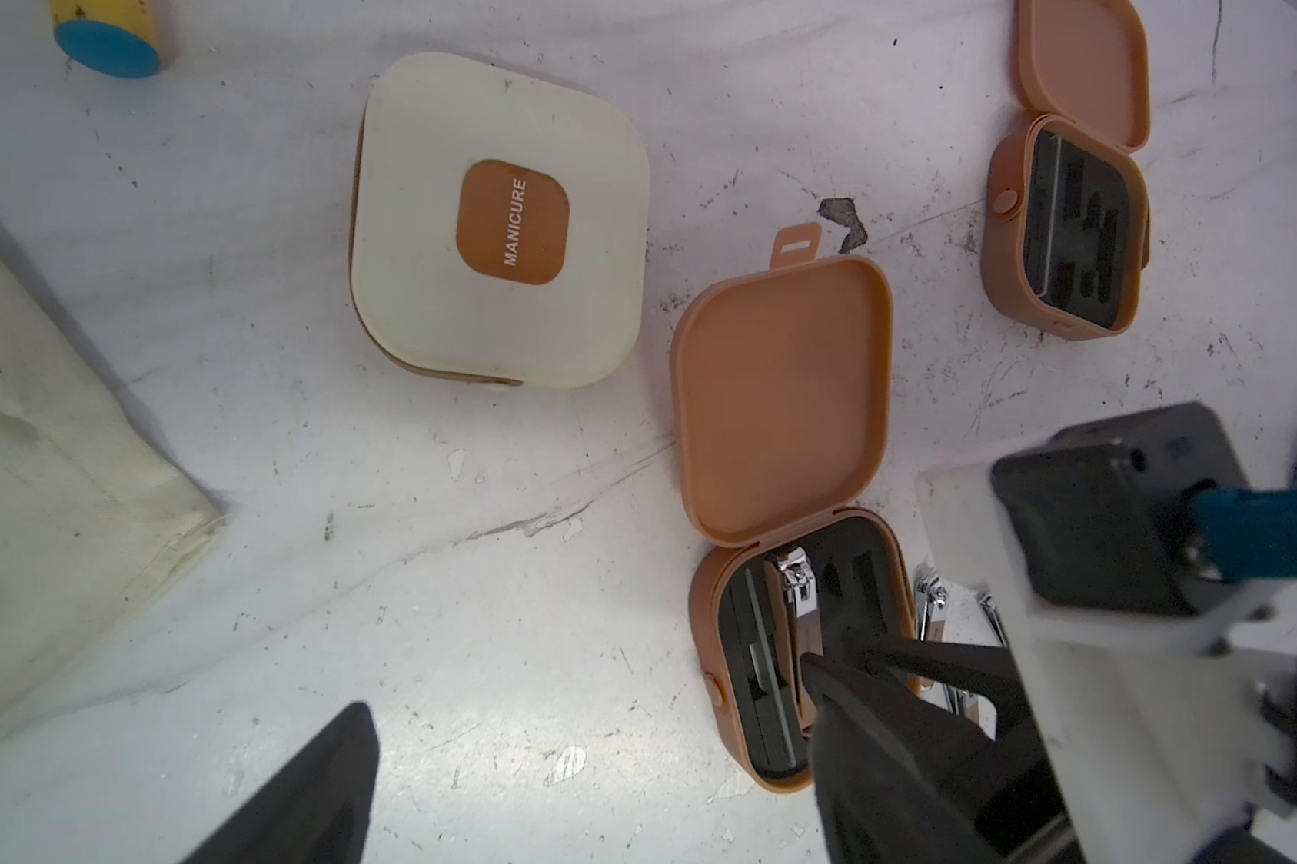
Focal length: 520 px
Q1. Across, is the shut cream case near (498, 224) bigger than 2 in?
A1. yes

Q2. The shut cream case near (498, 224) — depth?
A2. approximately 190 mm

